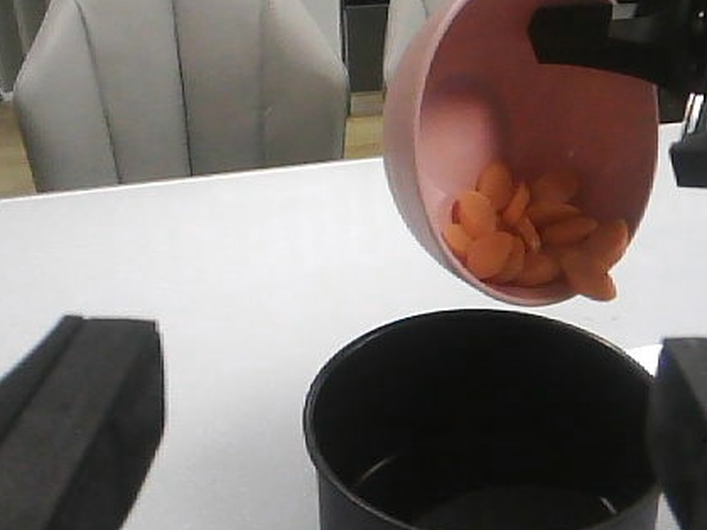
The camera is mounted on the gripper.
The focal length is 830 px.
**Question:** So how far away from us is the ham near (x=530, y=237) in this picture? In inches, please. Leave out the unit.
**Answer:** 13.7

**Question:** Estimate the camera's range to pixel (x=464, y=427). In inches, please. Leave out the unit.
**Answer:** 18.9

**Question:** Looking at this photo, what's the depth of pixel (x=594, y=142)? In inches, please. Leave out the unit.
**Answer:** 13.9

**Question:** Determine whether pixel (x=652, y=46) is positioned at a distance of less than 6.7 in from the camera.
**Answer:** no

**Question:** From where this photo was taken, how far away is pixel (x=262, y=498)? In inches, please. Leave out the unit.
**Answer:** 18.3

